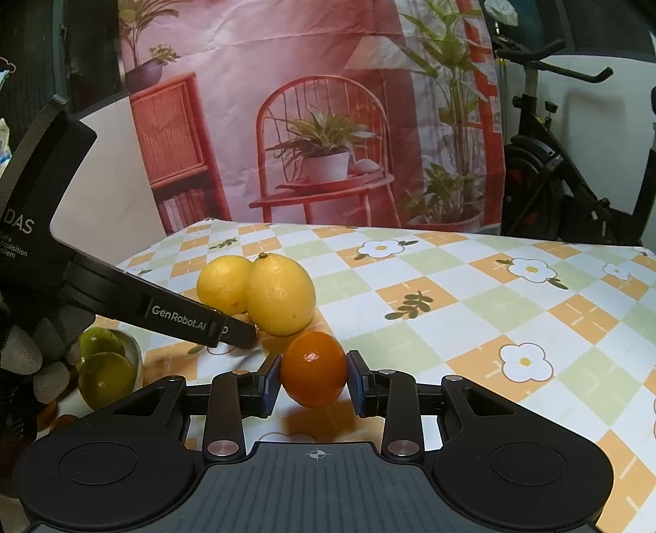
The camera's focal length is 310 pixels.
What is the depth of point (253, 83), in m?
0.691
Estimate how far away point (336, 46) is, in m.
0.680
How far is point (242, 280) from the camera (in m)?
0.256
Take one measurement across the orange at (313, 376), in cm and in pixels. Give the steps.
True span ≈ 3.6 cm
Edges: (313, 331), (313, 408)
Apparent span = 408 - 331 = 77 px
